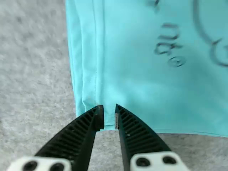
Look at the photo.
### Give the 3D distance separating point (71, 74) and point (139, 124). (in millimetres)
78 millimetres

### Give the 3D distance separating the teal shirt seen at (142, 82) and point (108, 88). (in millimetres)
33 millimetres

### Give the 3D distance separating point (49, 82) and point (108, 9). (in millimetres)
83 millimetres

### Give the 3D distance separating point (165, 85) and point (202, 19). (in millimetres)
62 millimetres

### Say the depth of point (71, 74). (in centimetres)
14.9 centimetres

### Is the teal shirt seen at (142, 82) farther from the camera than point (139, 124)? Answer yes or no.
Yes

